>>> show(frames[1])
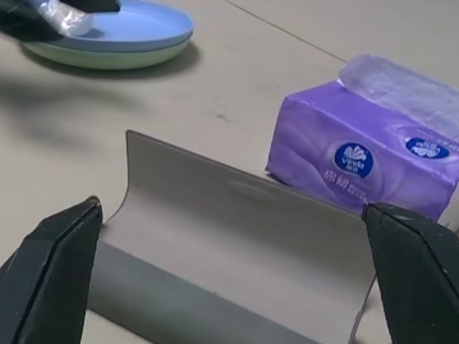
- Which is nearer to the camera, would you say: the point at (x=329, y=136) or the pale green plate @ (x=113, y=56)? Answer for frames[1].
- The point at (x=329, y=136).
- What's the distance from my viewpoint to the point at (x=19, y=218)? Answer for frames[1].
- 28.1 cm.
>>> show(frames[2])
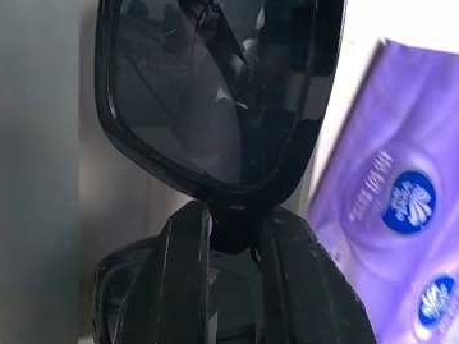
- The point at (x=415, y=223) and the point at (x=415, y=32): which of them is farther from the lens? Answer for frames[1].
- The point at (x=415, y=32).
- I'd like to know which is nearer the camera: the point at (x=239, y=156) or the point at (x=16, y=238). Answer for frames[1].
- The point at (x=16, y=238).
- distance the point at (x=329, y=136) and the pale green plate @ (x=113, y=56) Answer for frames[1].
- 22.8 cm.
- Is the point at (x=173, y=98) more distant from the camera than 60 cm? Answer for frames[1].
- No.
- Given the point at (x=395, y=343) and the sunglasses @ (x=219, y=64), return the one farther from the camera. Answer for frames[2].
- The point at (x=395, y=343).
